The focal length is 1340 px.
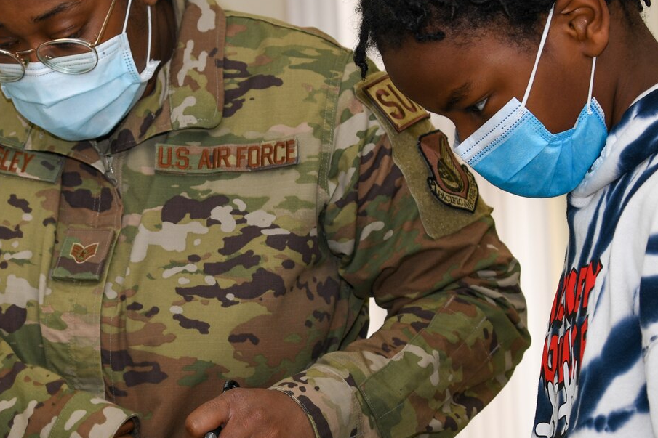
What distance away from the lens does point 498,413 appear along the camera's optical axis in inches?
223

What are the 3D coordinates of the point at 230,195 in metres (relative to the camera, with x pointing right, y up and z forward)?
(-0.12, 0.03, 1.68)

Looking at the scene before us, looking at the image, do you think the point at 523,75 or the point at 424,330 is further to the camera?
the point at 424,330

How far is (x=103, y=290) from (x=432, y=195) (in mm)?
430

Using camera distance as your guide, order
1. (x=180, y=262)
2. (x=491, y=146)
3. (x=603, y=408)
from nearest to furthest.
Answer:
1. (x=603, y=408)
2. (x=491, y=146)
3. (x=180, y=262)

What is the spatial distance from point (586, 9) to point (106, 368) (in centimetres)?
71

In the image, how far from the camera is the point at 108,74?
5.42ft

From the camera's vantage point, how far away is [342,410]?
1.54 m

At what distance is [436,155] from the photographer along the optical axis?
5.69 ft

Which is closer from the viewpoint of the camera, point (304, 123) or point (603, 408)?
point (603, 408)

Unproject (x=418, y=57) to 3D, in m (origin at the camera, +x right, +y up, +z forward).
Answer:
(0.09, 0.17, 1.39)

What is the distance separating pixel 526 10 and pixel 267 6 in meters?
1.33

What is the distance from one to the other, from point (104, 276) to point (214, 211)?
0.16 meters

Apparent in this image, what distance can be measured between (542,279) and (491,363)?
421 centimetres

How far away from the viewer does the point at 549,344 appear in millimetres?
1439

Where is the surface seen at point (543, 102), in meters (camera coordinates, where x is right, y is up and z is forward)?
(0.21, 0.12, 1.35)

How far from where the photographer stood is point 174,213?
1672 mm

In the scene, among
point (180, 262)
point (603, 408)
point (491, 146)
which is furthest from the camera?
point (180, 262)

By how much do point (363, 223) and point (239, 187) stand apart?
0.54ft

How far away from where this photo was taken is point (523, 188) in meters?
1.44

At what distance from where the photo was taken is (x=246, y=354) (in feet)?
5.35

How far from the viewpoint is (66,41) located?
63.8 inches

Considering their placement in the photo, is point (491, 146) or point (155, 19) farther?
point (155, 19)
